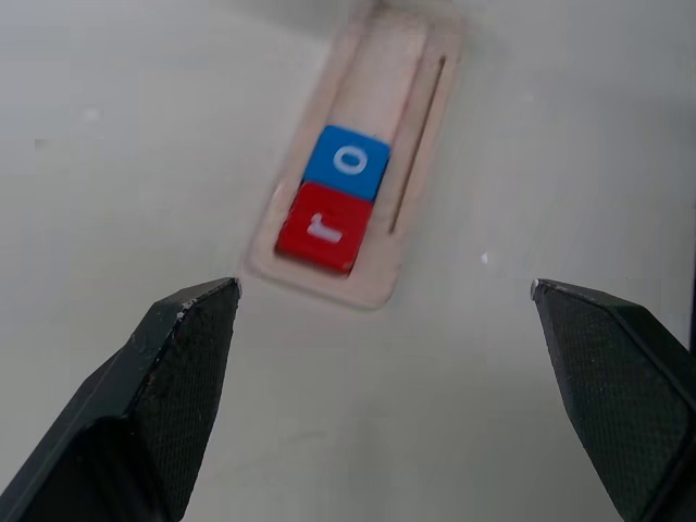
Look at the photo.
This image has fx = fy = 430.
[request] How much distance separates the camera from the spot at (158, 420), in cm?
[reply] About 6.2 centimeters.
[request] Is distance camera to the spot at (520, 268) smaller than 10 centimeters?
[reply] No.
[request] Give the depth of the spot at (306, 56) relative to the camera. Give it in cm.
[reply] About 21.1 centimeters.
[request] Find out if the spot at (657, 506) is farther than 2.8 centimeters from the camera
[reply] Yes.
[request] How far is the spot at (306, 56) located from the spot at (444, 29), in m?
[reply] About 0.075 meters.
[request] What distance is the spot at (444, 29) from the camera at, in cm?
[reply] About 22.2 centimeters.
